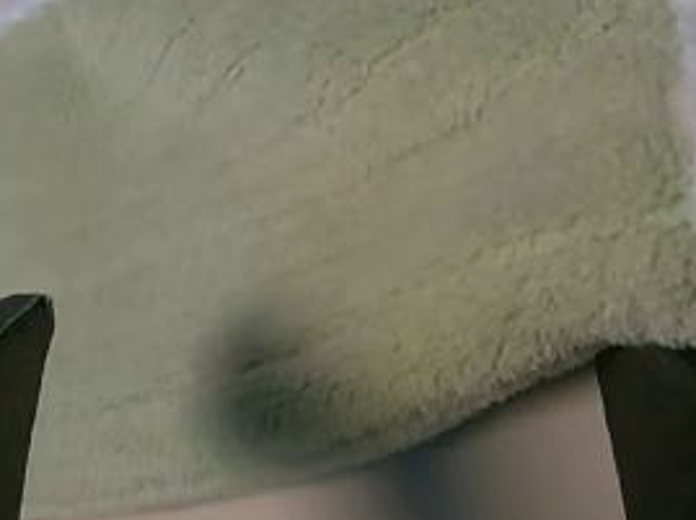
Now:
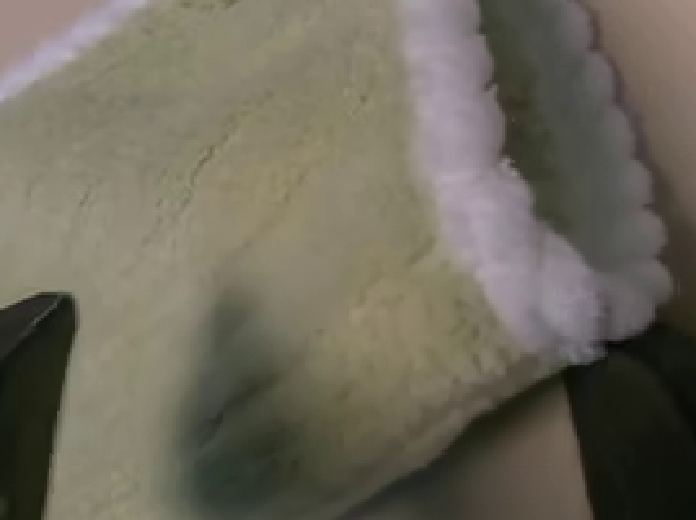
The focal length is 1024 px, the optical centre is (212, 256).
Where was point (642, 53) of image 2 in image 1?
out of view
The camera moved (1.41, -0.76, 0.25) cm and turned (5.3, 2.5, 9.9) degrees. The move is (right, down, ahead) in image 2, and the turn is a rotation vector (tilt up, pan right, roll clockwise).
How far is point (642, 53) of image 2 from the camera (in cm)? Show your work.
Same point in image 1: out of view, so can't triangulate
Estimated depth ≈ 12.9 cm
